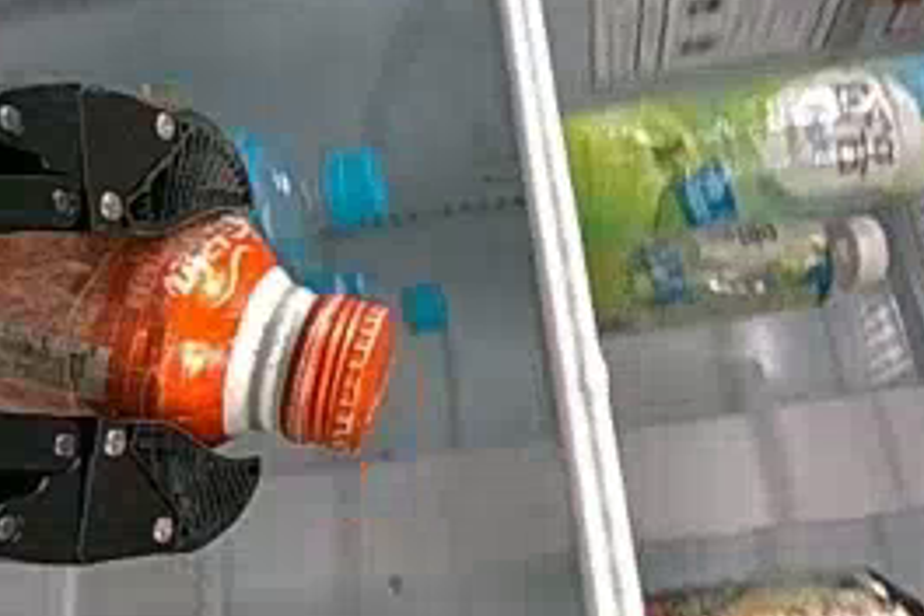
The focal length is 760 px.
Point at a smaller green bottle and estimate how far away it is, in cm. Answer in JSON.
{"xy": [729, 271], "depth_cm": 41.8}
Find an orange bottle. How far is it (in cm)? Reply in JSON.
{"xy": [162, 330], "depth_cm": 14.3}
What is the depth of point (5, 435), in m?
0.111
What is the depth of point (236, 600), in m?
0.560
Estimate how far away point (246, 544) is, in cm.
57.1
